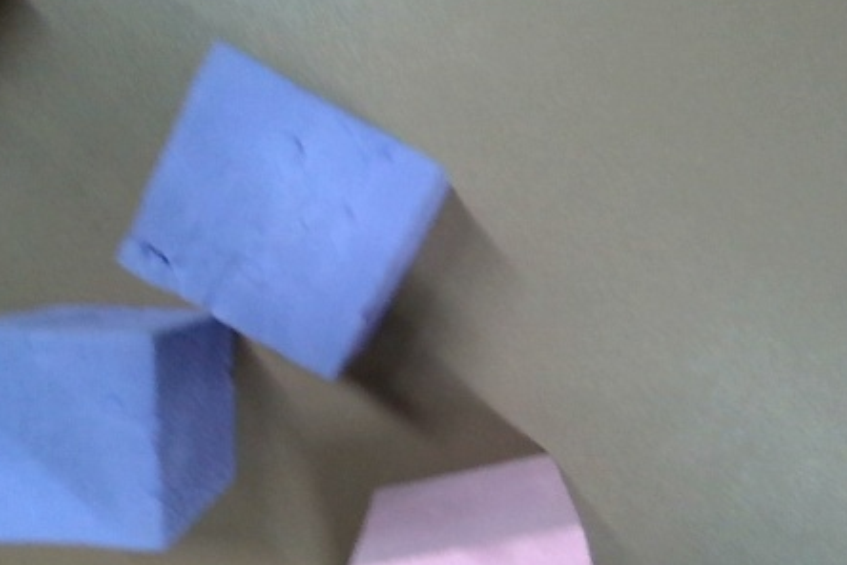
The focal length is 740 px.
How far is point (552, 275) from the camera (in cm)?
23.1
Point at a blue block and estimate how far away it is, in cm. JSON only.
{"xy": [289, 216], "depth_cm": 17.7}
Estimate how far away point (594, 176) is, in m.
0.225
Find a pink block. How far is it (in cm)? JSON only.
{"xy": [466, 560], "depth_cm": 18.2}
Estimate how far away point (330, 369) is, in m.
0.181
